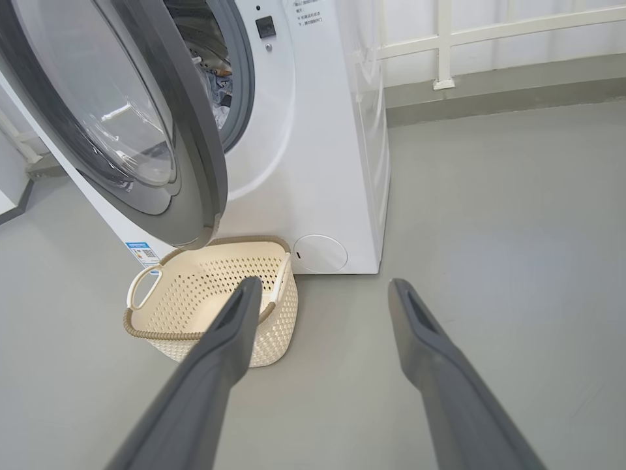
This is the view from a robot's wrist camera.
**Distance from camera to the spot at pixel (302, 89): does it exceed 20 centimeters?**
yes

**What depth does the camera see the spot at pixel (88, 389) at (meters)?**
0.606

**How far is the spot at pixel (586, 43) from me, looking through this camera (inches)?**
41.3

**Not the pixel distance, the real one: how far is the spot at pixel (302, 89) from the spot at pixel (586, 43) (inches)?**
48.4

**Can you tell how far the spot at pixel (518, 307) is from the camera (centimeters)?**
52.4

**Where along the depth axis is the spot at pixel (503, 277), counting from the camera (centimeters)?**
57.9

